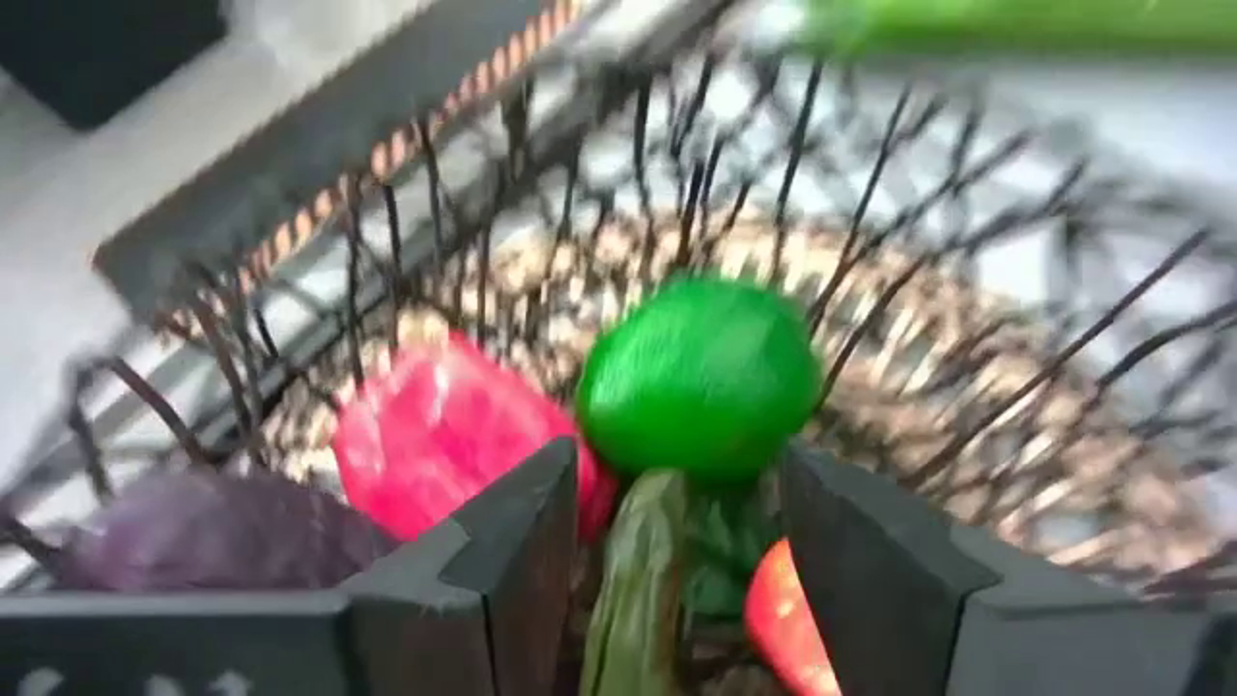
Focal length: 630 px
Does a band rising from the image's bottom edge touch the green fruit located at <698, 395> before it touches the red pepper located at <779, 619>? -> no
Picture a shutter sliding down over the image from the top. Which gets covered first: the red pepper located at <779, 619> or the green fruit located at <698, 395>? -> the green fruit
